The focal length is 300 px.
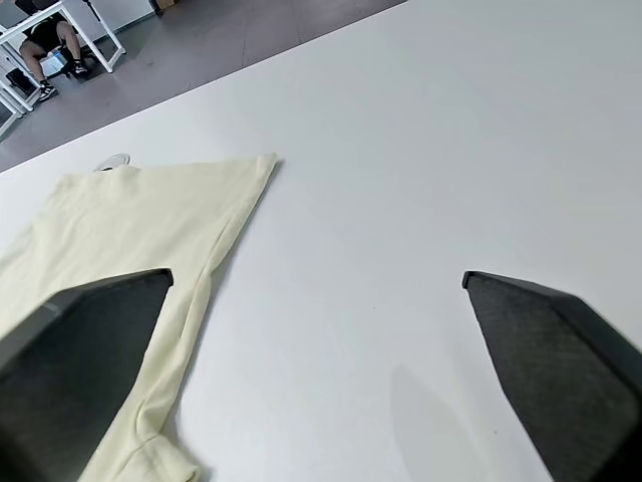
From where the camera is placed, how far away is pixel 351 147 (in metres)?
0.285

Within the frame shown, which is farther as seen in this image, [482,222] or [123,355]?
[482,222]

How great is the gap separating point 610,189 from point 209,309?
0.923 feet

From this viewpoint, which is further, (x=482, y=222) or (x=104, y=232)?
(x=104, y=232)

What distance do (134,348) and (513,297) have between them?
3.81 inches

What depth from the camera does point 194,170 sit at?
34.1 cm

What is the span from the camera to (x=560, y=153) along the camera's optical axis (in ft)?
0.706

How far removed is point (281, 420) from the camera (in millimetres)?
170

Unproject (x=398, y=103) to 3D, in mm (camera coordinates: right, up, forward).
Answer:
(76, 151, 299)

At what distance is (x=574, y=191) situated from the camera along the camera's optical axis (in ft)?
0.644

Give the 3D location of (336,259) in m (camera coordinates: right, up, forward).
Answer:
(0.011, -0.001, 0.222)

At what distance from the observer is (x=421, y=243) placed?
208mm

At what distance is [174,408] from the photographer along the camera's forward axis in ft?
0.635

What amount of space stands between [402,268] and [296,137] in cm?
19.5

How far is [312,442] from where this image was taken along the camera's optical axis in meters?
0.160

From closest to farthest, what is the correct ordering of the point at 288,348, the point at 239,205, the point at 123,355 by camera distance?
the point at 123,355 → the point at 288,348 → the point at 239,205

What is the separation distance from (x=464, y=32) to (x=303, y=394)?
398 mm

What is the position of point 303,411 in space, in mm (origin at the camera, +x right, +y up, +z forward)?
(-10, -85, 169)

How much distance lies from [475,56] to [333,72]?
155 mm

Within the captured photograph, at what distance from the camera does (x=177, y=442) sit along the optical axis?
7.11 inches

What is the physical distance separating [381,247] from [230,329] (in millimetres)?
122

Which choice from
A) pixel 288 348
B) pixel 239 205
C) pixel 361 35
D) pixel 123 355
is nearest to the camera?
pixel 123 355

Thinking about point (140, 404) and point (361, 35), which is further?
point (361, 35)
